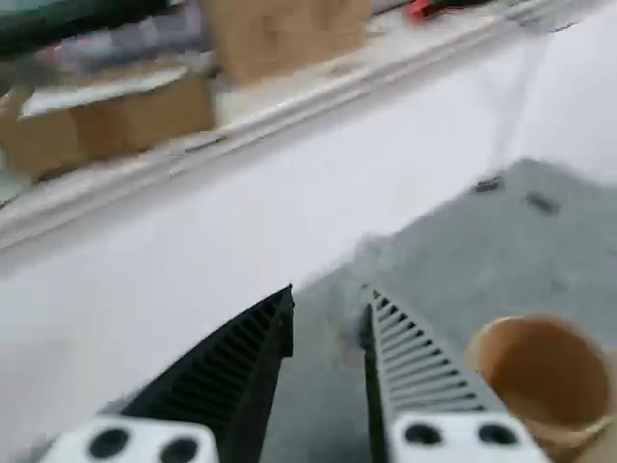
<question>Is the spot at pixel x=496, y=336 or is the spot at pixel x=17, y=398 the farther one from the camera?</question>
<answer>The spot at pixel x=17, y=398, it's more distant.</answer>
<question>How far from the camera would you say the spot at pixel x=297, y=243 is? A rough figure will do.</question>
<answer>Roughly 55 cm.</answer>
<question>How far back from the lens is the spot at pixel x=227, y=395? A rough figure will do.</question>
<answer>I'd estimate 9 cm.</answer>
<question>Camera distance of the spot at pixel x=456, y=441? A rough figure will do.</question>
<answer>The spot at pixel x=456, y=441 sits about 7 cm away.</answer>
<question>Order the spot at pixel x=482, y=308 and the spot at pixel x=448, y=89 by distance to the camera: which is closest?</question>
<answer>It's the spot at pixel x=482, y=308.</answer>
